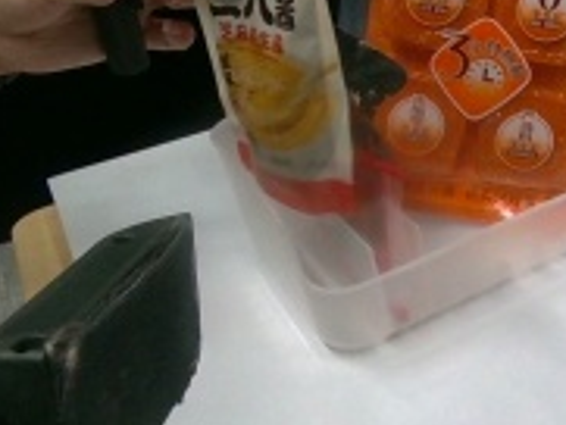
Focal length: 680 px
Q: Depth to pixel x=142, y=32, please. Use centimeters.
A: 39.0
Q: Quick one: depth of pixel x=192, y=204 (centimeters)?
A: 52.5
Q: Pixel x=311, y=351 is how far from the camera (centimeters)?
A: 37.0
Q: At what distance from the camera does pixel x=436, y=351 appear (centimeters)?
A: 35.0
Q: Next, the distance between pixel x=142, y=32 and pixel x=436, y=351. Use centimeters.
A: 23.5
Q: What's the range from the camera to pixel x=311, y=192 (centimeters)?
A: 33.1
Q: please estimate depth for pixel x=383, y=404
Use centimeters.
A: 32.9
